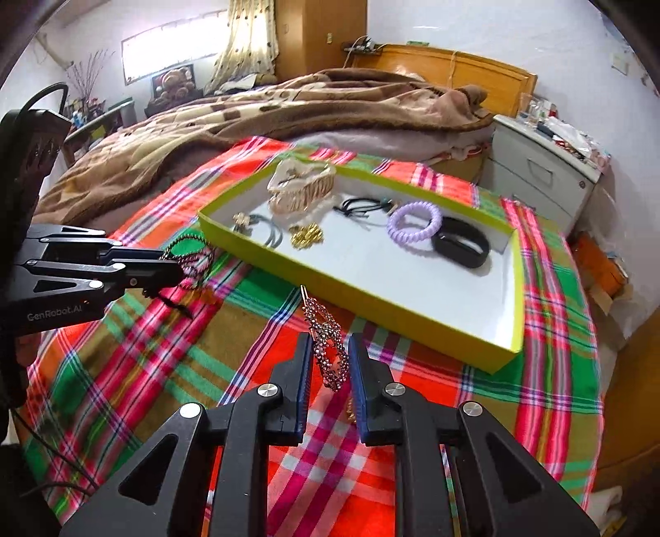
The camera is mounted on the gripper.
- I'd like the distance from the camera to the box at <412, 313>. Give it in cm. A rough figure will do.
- 14 centimetres
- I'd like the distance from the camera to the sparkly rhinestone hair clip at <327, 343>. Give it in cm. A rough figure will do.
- 13 centimetres
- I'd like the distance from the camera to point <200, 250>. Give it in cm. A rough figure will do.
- 22 centimetres
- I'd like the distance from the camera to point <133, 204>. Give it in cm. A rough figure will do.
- 41 centimetres
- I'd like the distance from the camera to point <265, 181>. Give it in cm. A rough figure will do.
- 27 centimetres
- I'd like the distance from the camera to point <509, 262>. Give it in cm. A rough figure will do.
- 20 centimetres
